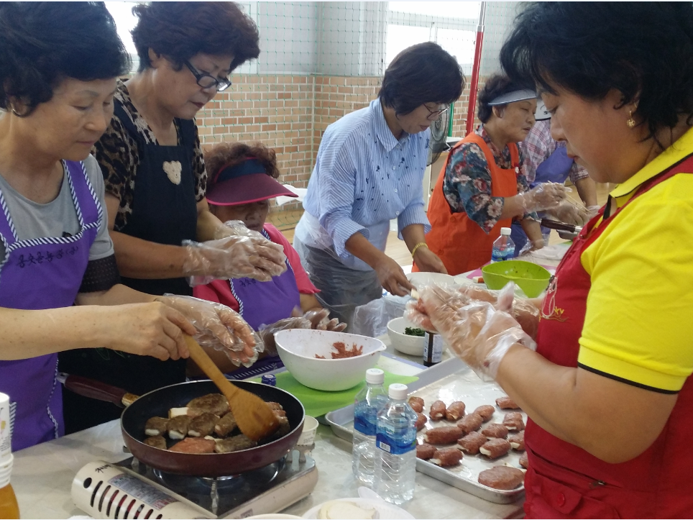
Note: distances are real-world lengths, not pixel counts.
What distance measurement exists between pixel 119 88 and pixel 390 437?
1362 millimetres

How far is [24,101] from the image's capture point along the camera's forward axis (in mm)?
1458

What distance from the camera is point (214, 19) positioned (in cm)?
196

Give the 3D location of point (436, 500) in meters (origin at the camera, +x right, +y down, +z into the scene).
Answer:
(0.19, 0.50, 1.40)

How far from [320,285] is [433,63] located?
1.20m

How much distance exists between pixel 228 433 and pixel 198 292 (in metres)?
1.03

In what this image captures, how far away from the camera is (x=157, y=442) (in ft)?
4.39

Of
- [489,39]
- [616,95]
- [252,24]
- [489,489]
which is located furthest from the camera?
[489,39]

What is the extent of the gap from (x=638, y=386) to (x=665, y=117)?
42 cm

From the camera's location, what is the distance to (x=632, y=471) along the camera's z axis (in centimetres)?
112

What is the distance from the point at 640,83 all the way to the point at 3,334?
124 centimetres

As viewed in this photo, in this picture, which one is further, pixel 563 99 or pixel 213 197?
pixel 213 197

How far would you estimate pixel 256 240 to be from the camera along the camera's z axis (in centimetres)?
219

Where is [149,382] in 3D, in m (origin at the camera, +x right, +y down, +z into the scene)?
(-0.62, 0.39, 2.12)

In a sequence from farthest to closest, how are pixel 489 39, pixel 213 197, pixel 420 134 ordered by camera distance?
pixel 489 39 → pixel 420 134 → pixel 213 197

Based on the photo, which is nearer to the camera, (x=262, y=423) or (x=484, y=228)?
(x=262, y=423)

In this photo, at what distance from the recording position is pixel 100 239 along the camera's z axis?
175 centimetres

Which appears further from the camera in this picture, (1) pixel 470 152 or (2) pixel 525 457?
(1) pixel 470 152

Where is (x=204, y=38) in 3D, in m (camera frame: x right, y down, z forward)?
(-0.41, -0.64, 1.94)

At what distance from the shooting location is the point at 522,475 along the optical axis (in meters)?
1.44

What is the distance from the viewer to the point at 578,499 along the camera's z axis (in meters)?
1.18

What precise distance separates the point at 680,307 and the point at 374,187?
2182mm

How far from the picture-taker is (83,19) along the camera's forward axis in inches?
57.3
